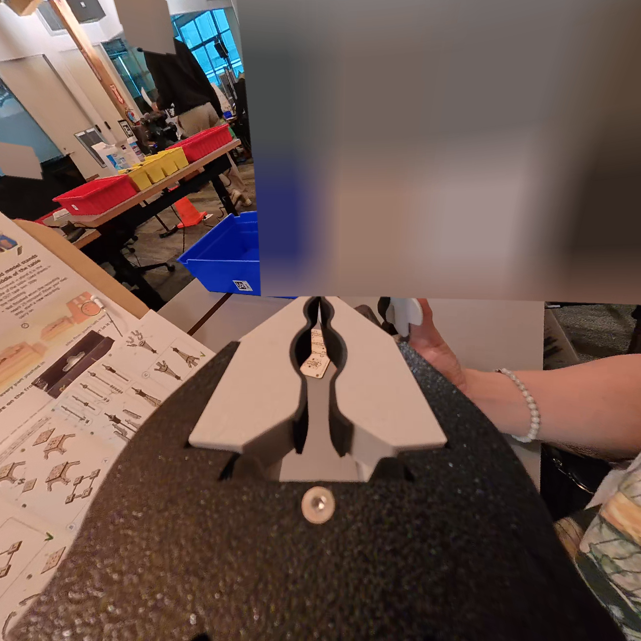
what is distance of the point at <113, 294> to the camera
[1] 228.6 centimeters [2] 74.6 centimeters [3] 42.6 centimeters [4] 130.6 centimeters

3

Calculate the distance from the point at <158, 225> to the point at <98, 342>.
[1] 399.1 centimeters [2] 2222.9 centimeters [3] 1254.1 centimeters [4] 707.5 centimeters

1

Given the point at <158, 225> and the point at <69, 228>, return the one farther from the camera.
[1] the point at <158, 225> [2] the point at <69, 228>

1

